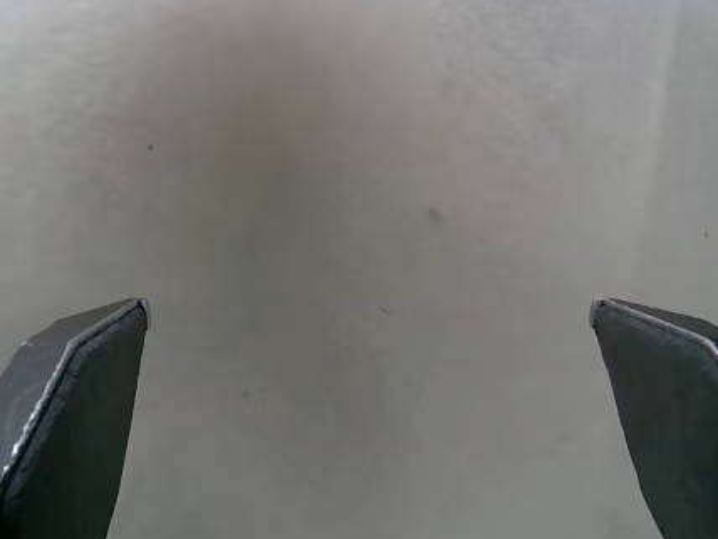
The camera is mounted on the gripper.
Q1. Ranking point (651,94) and point (341,534) by distance from the camera, which comes out farther?
A1. point (651,94)

Q2. How much farther from the viewer is point (279,32) than point (697,435)?
A2. around 11.2 cm

Q3. Tell me the distance from the camera to point (240,167).
A3. around 16.0 cm

Q4. Looking at this photo, what's the depth of point (691,271)?
A4. around 21.9 cm

